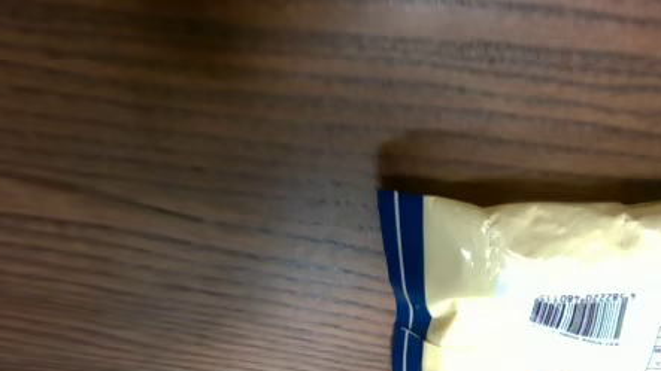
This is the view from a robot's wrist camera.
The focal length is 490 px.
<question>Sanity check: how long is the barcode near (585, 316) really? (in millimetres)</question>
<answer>26</answer>
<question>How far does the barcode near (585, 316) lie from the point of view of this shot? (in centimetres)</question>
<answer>13.4</answer>
